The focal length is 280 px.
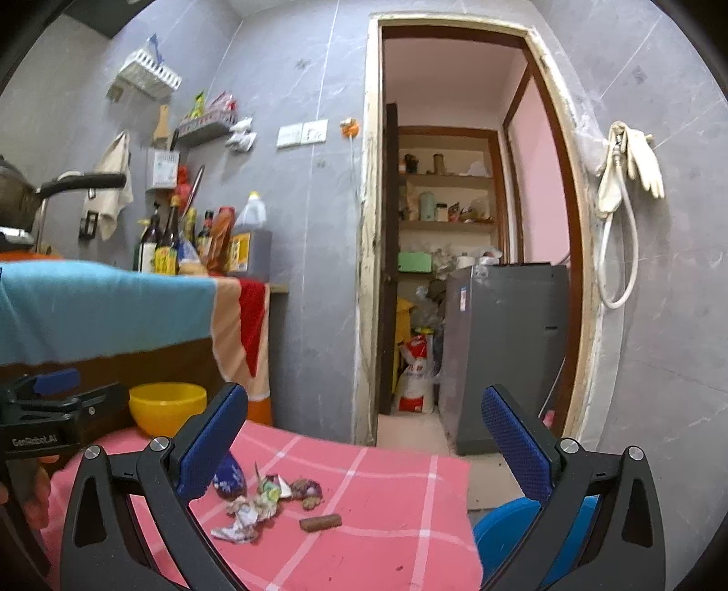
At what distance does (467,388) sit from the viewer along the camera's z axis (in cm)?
100.2

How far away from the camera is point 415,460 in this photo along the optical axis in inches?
12.55

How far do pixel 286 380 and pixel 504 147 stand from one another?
6.646ft

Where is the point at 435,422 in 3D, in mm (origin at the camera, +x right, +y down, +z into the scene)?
(394, 638, 1361)

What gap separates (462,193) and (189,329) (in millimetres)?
1982

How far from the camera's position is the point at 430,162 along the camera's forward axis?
1.888 meters

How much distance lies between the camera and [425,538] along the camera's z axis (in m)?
0.171

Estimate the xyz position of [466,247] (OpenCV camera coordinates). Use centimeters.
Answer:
(74.1, -38.9, 185.7)

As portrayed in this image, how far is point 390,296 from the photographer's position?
1.487m

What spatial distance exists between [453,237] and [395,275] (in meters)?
0.666

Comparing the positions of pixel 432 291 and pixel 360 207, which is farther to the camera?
pixel 432 291

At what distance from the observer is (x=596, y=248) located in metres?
0.582

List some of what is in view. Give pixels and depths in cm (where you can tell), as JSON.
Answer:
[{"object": "blue bin", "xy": [510, 537]}, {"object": "blue wrapper", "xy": [230, 478], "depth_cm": 23.8}, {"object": "grey fridge", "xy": [505, 355], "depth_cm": 97.6}, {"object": "brown stick-shaped scrap", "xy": [321, 523], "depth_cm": 19.8}]

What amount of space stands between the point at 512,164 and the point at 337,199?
152.8 cm

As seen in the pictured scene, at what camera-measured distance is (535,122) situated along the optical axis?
107.5cm

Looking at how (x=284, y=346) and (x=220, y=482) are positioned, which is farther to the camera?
(x=284, y=346)

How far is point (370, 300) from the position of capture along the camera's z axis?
72.7cm

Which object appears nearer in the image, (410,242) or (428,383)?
(428,383)
